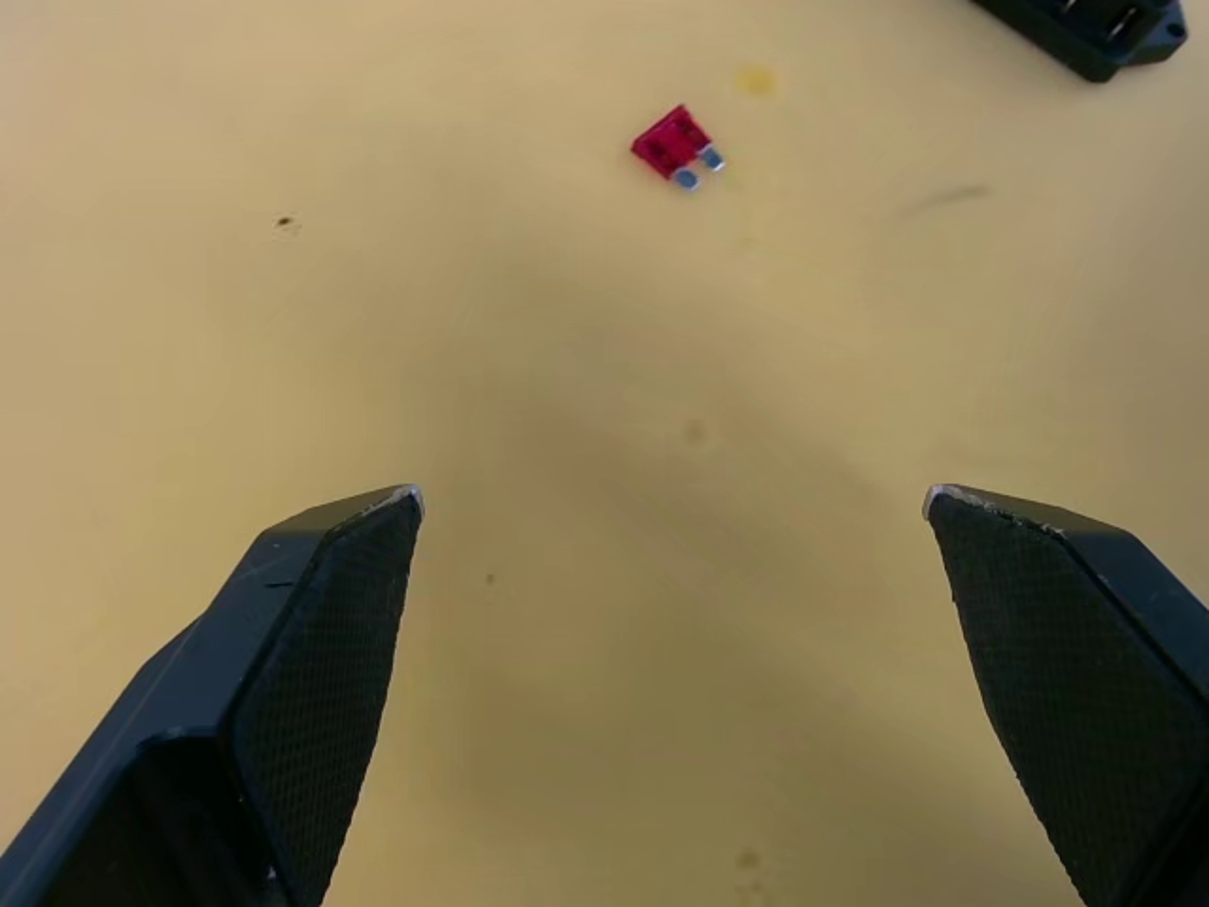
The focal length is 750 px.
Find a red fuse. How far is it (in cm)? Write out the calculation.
Pixel: (673, 142)
Edge pixels: (656, 125), (698, 179)
Size in pixels = √((698 − 656)² + (179 − 125)²) = 68 px
Physical size ≈ 1.6 cm
Distance = focal length × physical size / size in pixels = 750 × 1.6 / 68 = 17.6 cm
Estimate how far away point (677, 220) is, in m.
0.175
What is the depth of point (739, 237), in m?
0.175
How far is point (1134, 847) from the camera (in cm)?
6.2
